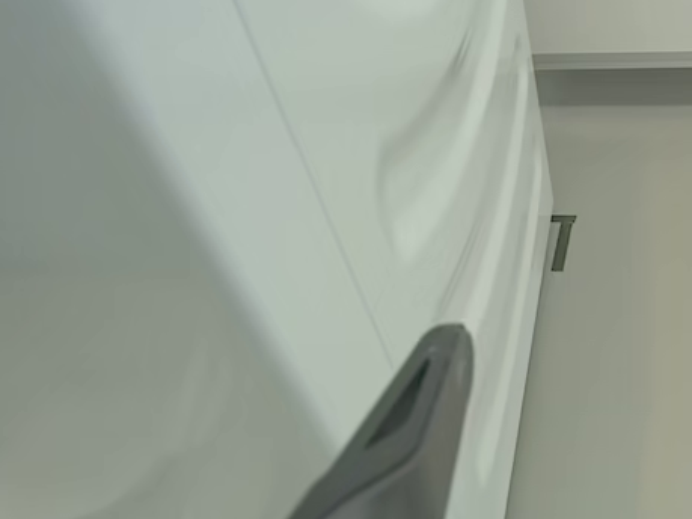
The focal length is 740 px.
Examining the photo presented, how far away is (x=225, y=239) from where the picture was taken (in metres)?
0.212

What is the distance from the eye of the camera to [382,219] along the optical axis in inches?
12.04

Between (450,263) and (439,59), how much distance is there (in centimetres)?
10.2

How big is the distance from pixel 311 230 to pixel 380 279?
5.7cm

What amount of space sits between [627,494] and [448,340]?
18.09 inches

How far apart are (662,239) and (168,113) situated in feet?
1.911

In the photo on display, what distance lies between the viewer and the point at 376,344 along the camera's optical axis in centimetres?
29.7

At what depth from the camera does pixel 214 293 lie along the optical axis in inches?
8.76

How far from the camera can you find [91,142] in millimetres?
193

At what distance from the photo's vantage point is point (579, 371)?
58.5 cm

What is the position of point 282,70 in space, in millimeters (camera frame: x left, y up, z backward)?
(17, 55, -236)

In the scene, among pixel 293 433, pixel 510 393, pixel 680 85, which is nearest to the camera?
pixel 293 433

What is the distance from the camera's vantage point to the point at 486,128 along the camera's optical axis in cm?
46.4

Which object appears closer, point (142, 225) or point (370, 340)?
point (142, 225)

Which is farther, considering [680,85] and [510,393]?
[680,85]

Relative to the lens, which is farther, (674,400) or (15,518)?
(674,400)

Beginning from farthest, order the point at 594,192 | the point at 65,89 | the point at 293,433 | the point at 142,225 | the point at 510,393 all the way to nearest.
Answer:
the point at 594,192 → the point at 510,393 → the point at 293,433 → the point at 142,225 → the point at 65,89

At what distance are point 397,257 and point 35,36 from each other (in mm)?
168

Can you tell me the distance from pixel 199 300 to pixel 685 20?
2.290ft

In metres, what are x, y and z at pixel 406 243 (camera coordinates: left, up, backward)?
(-0.026, 0.006, -0.327)

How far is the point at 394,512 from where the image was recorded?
0.078 m

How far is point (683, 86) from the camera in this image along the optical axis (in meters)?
0.842

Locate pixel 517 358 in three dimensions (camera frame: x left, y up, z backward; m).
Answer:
(-0.126, -0.076, -0.551)
